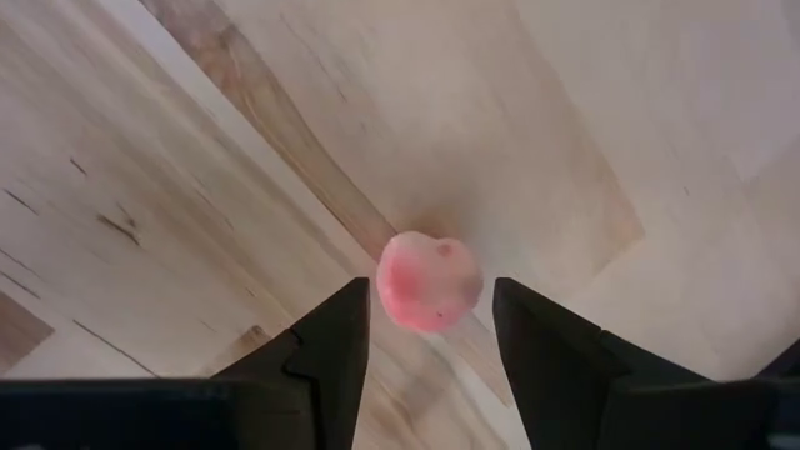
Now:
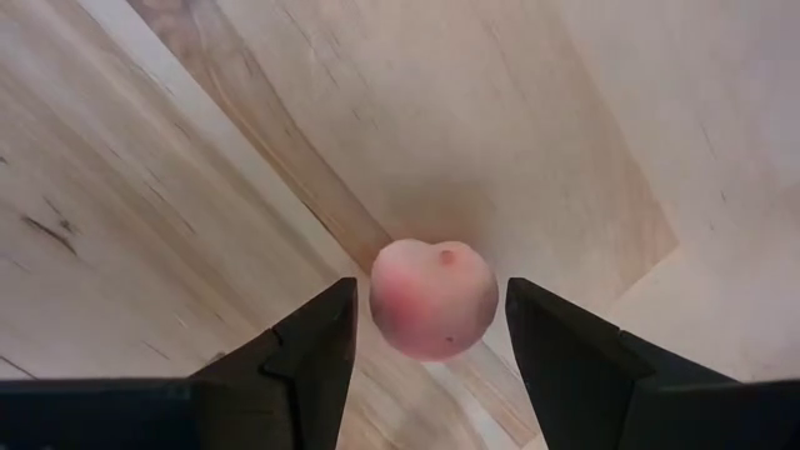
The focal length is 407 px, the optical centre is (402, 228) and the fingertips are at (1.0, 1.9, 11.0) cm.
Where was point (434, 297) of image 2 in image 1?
[431, 282]
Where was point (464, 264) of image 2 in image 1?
[458, 255]
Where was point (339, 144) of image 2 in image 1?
[350, 152]
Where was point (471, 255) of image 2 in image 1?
[463, 248]
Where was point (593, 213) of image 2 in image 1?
[567, 205]
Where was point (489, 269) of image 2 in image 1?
[475, 258]
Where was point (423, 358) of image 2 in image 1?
[422, 331]
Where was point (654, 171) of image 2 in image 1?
[622, 169]
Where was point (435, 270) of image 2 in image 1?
[434, 260]
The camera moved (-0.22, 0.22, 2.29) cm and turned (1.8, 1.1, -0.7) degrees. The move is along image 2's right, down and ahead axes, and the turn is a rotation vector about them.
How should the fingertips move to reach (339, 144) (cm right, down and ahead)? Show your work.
Same point in image 1: (350, 152)
Lens distortion: small
With the camera's turn undone = (350, 152) rotated by (-1.8, -1.1, 0.7) degrees = (343, 164)
Disparity in y = 164 - 144 = 20 px
Pixels from centre = 164 - 228 = -64 px
Depth = (focal length * move down - pixels from centre * move ahead) / disparity = (407 * 0.22 - (-64) * 2.29) / 20 = (89.54 - (-146.56)) / 20 = 236.1 / 20 = 11.8 cm
Right of the camera = (x - centre x) * depth / focal length = (339 - 402) * 11.8 / 407 = -1.8 cm
Down from the camera = (y - centre y) * depth / focal length = (144 - 228) * 11.8 / 407 = -2.4 cm
Offset = (right, down, depth) - fingertips = (-1.8, -2.4, 11.8) - (1.0, 1.9, 11.0) = (-2.8, -4.3, 0.8) cm
Between the fingers? no
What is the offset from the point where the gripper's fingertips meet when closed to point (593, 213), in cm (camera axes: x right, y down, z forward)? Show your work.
Same point in image 1: (567, 205)
Lens distortion: small
With the camera's turn undone = (567, 205) rotated by (-1.8, -1.1, 0.7) degrees = (558, 220)
Disparity in x = 558 - 593 = -35 px
Pixels from centre = 558 - 402 = 156 px
Depth = (focal length * move right - pixels from centre * move ahead) / disparity = (407 * (-0.22) - 156 * 2.29) / (-35) = (-89.54 - 357.24) / (-35) = -446.78 / (-35) = 12.8 cm
Right of the camera = (x - centre x) * depth / focal length = (593 - 402) * 12.8 / 407 = 6.0 cm
Down from the camera = (y - centre y) * depth / focal length = (213 - 228) * 12.8 / 407 = -0.5 cm
Offset = (right, down, depth) - fingertips = (6.0, -0.5, 12.8) - (1.0, 1.9, 11.0) = (5.0, -2.4, 1.8) cm
Between the fingers? no
